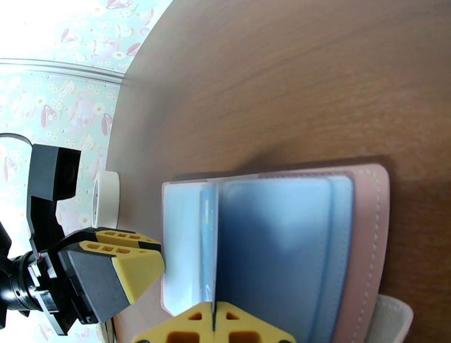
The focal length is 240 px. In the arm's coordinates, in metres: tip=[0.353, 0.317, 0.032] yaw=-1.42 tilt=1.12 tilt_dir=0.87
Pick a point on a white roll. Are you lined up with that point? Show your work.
White roll: at (105, 194)
Spot straight below the gripper: (245, 302)
Offset right in the image: about -0.300 m
Offset up in the image: about 0.103 m
Image right, in the arm's axes = (cos(yaw), sin(yaw)) = (cos(-1.42), sin(-1.42)) = (0.150, -0.989)
Image up, in the arm's axes = (-sin(yaw), cos(yaw)) = (0.989, 0.150)
Move = offset right * image right + offset up * image up = -0.300 * (0.150, -0.989) + 0.103 * (0.989, 0.150) = (0.057, 0.312) m
New position = tip + move = (0.353, 0.317) + (0.057, 0.312) = (0.410, 0.629) m
Length of the move = sqrt(0.057^2 + 0.312^2) = 0.317 m
Lined up (within 0.02 m)? 0.317 >= 0.02, so no
